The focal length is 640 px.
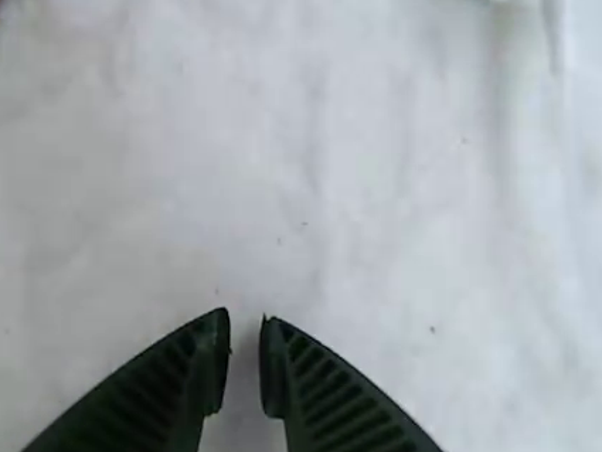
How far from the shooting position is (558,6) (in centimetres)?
16.3

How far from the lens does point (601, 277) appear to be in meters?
0.158

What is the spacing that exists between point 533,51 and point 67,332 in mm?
135

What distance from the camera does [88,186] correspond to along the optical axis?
161 mm

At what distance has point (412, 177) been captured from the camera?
16.1 centimetres

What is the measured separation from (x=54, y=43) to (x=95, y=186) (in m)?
0.038

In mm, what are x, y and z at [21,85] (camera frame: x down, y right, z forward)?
(-36, -71, 164)

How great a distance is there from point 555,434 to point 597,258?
1.72 inches

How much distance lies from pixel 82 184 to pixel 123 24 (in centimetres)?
4.2

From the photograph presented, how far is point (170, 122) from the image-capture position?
0.163 meters

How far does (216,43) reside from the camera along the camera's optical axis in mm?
165

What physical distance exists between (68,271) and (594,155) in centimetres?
13.3

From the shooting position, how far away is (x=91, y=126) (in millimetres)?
162

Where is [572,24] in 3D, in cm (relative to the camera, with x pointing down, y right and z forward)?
(-4.9, 6.6, 16.3)

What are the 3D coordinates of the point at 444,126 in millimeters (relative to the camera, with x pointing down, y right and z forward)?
(-24, 35, 162)

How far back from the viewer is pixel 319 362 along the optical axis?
0.119 metres

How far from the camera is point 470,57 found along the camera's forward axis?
164 millimetres

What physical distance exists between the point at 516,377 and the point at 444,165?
55 millimetres
